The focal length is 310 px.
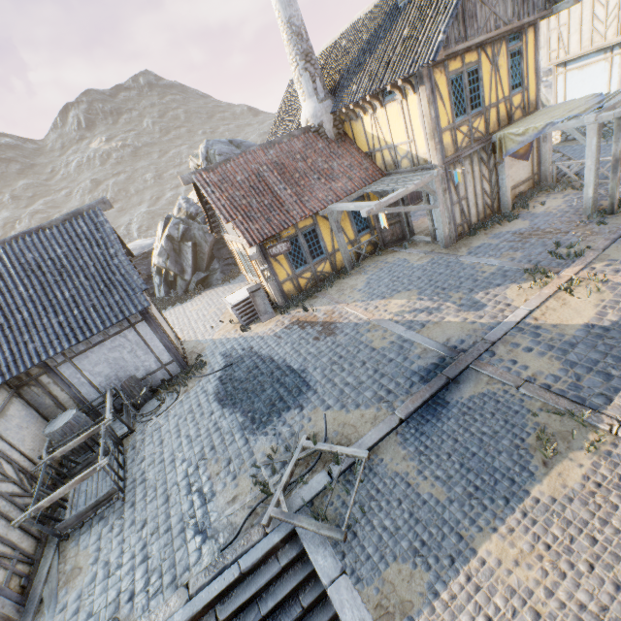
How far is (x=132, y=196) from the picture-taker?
198 feet

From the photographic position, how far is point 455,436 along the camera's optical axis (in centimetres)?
565

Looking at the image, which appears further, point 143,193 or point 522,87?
point 143,193

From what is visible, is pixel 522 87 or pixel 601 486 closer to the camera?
pixel 601 486

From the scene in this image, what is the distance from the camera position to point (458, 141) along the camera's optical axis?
10.8 meters

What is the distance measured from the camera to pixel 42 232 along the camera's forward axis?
31.1ft

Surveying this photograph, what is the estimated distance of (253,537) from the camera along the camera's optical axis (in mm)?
5359

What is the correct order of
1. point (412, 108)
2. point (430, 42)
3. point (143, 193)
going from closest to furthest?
point (430, 42)
point (412, 108)
point (143, 193)

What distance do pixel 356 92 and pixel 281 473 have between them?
501 inches

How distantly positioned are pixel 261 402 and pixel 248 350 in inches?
114

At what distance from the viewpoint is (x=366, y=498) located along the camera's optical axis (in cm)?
530

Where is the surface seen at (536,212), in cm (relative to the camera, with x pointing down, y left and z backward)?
(-374, -857, -1179)

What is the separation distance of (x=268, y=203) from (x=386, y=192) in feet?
16.8

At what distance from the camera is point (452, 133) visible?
10516 millimetres

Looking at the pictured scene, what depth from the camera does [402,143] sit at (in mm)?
11367

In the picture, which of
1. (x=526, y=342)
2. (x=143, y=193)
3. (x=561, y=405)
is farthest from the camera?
(x=143, y=193)

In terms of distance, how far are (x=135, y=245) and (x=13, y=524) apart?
84.7ft

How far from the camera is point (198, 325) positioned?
575 inches

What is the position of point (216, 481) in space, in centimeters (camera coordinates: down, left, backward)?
(369, 202, -670)

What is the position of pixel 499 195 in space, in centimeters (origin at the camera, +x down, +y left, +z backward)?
(-463, -760, -1250)

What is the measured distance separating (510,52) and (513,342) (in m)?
10.7

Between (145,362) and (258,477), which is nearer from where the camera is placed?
(258,477)

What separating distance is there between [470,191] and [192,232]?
15.3 metres
